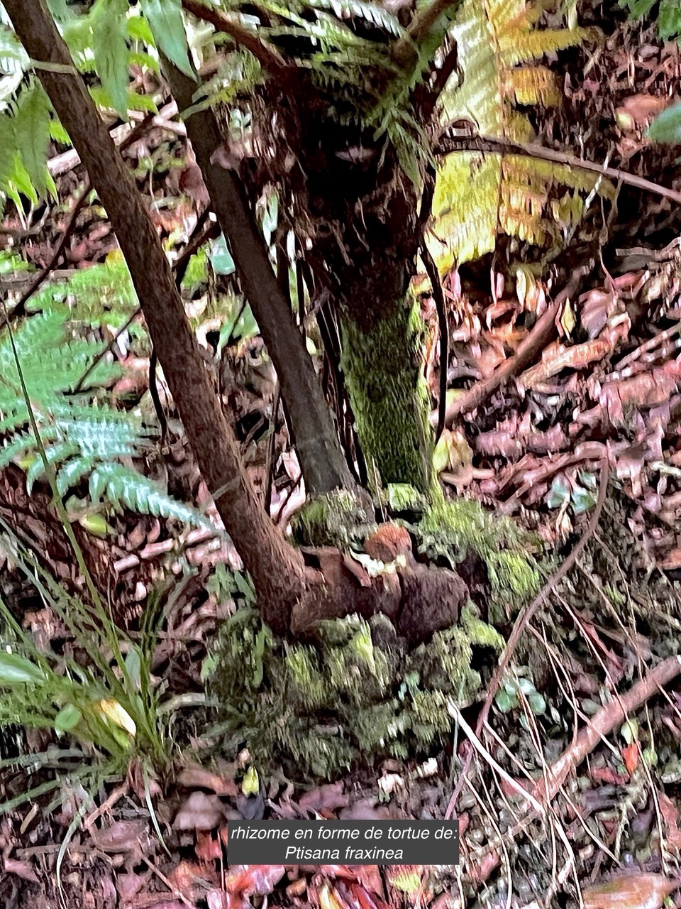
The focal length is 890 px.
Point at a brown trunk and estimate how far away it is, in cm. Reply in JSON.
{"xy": [265, 304], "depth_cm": 91.5}
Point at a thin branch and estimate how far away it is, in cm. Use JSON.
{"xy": [521, 627], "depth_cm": 90.1}
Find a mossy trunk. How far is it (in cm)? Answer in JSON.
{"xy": [391, 393], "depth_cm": 97.3}
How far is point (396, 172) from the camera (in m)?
0.85
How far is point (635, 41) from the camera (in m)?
0.97
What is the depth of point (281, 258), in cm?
91.4
